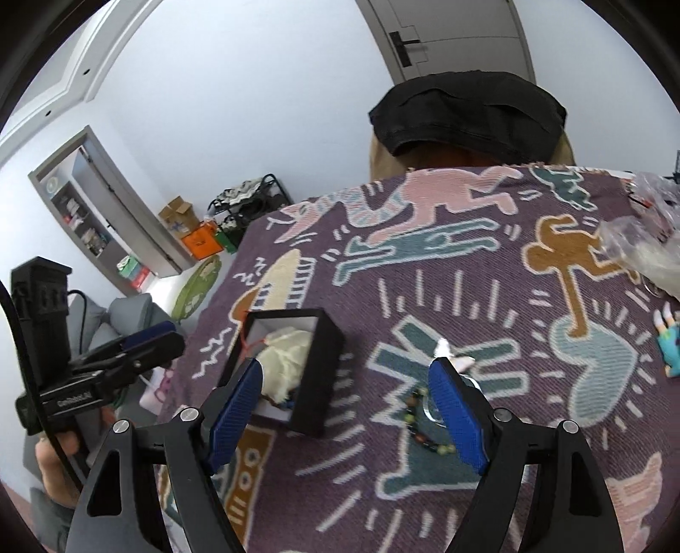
Input: Can you tell me which is farther away, pixel (212, 102) or pixel (338, 411)? Answer in a sentence.
Output: In terms of distance to the camera, between pixel (212, 102) and pixel (338, 411) the larger belongs to pixel (212, 102).
Input: what's the gap in depth from pixel (303, 237) to pixel (120, 293)
Report lengths in centimetres. Answer in a sentence.
Output: Relative to the camera, pixel (120, 293) is deeper than pixel (303, 237) by 130.5 cm.
Input: Which is the far one, pixel (178, 343) or pixel (306, 429)? Answer in a sentence.
Output: Of pixel (178, 343) and pixel (306, 429), the one with the larger depth is pixel (306, 429).
Input: Looking at this photo, what's the depth of the box near (320, 385)? Report lengths in centimetres. Answer in a sentence.
Output: In camera coordinates, the box near (320, 385) has a depth of 23.1 cm.
Input: Along the viewing direction, how far away is pixel (200, 125)? Report lengths in centimetres. Tell me briefly.
Output: The range from the camera to pixel (200, 125) is 144.8 cm.
Input: For the log: distance between the box near (320, 385) and pixel (212, 102)? Report lengths in centimetres. Answer in a sentence.
Output: Measured in 3D, the distance from the box near (320, 385) to pixel (212, 102) is 199.4 cm.
